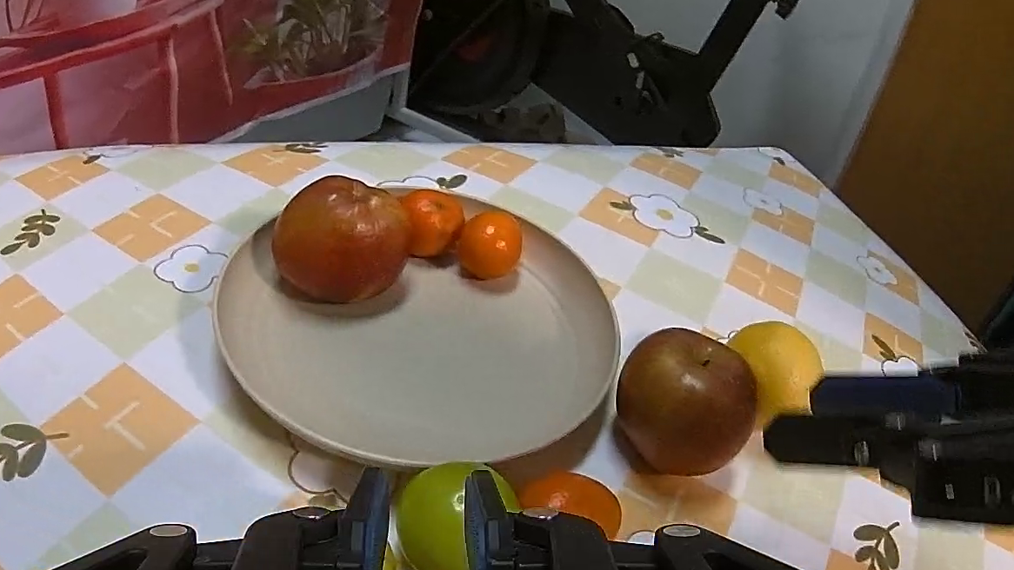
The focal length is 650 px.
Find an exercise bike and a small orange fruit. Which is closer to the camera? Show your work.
Exercise bike: pixel (490, 36), depth ≈ 129.5 cm
Small orange fruit: pixel (490, 240), depth ≈ 35.2 cm
Compare the depths: 35.2 < 129.5
Closer to the camera: small orange fruit
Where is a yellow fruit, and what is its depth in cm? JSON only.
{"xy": [785, 365], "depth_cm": 27.8}
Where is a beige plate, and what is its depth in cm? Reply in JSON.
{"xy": [437, 368], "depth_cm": 31.6}
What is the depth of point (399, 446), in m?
0.280
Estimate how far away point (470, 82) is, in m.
1.396
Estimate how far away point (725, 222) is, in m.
0.464
